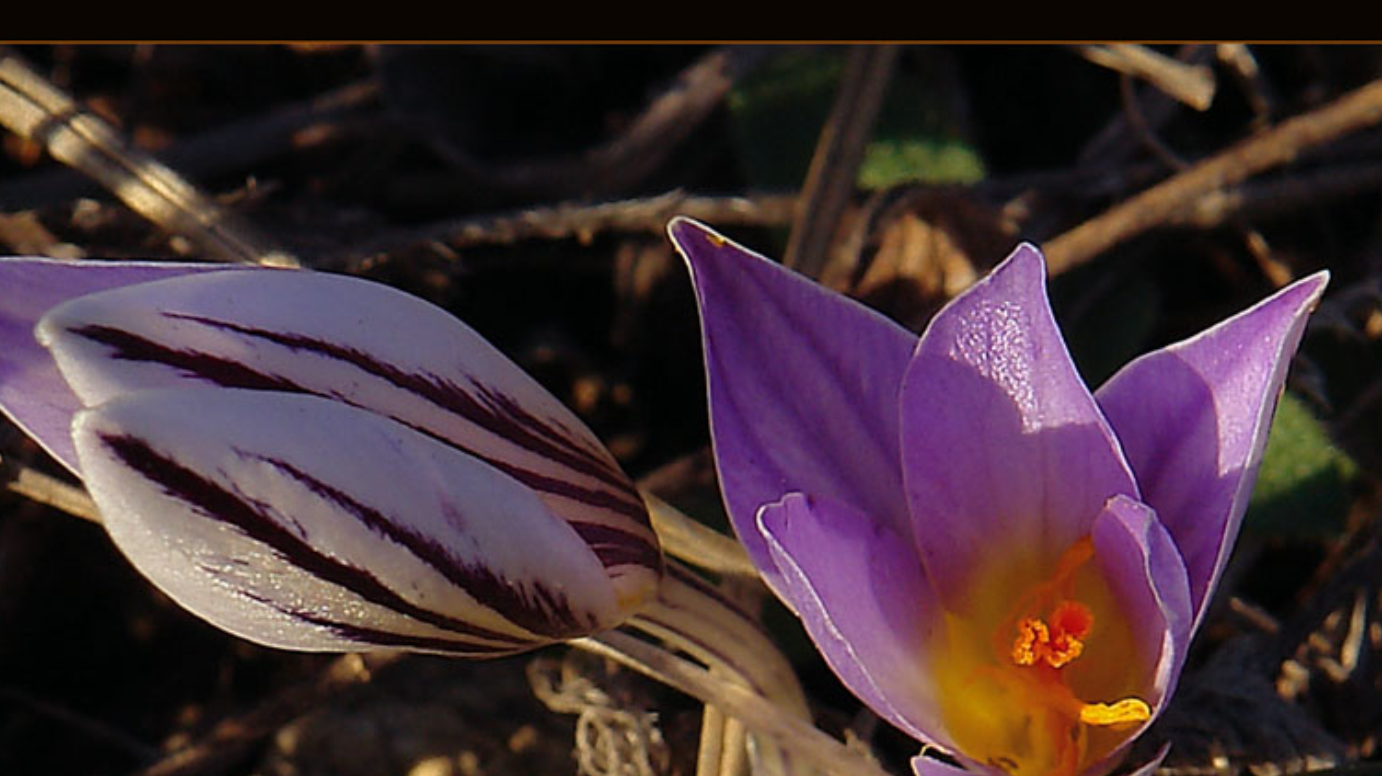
How long is the purple petal located at (359, 372) in actual size? Answer in cm. Number only.

2.7

